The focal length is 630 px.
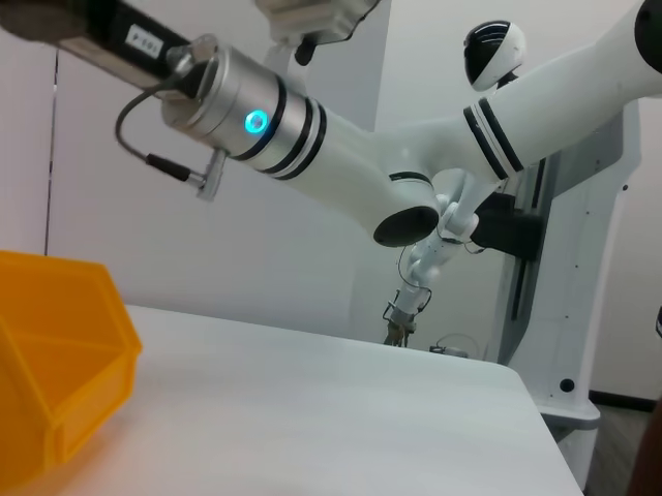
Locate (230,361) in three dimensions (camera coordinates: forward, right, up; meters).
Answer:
(0.651, -0.097, -0.114)

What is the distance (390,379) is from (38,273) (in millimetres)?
355

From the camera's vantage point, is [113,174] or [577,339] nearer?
[113,174]

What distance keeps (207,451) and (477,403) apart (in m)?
0.284

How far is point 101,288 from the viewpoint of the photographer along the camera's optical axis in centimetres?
47.1

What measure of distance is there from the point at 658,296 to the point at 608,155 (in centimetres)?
122.9

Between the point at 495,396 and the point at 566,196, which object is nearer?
the point at 495,396

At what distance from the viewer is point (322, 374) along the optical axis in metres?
0.644

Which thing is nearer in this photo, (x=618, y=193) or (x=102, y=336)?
(x=102, y=336)

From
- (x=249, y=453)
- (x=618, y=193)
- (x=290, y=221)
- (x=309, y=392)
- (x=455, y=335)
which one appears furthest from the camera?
(x=455, y=335)

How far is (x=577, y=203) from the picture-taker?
1.897m

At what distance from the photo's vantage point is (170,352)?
65.4cm

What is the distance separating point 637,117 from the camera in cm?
181.5

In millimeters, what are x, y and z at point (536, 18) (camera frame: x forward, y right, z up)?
(2480, 825, 909)

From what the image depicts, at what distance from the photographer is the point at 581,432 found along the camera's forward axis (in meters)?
2.009

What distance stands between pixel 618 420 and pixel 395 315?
1426mm

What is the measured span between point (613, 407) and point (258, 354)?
2.726m

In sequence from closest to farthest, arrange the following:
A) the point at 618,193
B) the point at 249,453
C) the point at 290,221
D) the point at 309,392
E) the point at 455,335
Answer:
the point at 249,453 < the point at 309,392 < the point at 290,221 < the point at 618,193 < the point at 455,335

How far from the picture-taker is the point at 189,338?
0.704 metres

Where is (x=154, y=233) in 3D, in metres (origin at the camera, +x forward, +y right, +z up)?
(0.813, -0.218, 0.023)

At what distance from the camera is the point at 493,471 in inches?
19.34

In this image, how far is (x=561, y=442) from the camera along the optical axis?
6.661ft

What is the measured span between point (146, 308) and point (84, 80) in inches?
11.59
